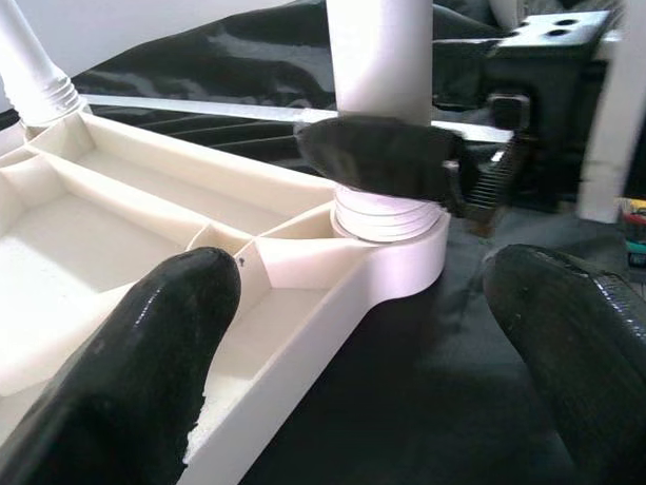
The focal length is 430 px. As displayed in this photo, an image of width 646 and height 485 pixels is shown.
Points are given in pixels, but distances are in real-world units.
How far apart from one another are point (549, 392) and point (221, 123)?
1.116 feet

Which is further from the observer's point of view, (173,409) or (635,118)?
(635,118)

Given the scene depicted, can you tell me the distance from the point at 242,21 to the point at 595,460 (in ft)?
1.809

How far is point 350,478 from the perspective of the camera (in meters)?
0.146

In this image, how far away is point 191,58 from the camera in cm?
49.2

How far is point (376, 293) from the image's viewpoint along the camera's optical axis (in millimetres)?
196

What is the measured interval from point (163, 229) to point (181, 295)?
0.605ft

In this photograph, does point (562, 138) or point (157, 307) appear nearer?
point (157, 307)

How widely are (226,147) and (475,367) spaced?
0.813ft

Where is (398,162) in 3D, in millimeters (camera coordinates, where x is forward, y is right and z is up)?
(142, 25, 27)

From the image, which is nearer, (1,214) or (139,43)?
(1,214)

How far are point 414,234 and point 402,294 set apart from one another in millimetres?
33

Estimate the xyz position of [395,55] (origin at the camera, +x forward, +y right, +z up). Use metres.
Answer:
(0.143, 0.025, 0.064)

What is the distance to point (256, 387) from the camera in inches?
5.74

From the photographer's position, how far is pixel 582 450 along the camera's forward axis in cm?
6.9

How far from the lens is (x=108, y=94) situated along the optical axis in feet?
1.496

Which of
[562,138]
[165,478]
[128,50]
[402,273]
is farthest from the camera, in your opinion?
[128,50]

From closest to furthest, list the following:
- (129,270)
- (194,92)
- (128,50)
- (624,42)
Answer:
(624,42) → (129,270) → (194,92) → (128,50)

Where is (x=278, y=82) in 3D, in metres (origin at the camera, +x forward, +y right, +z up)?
(0.420, -0.044, 0.158)

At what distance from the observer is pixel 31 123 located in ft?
1.093

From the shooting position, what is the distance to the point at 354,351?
18.3 cm

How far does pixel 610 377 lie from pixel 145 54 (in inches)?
22.64

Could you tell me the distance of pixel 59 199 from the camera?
294mm
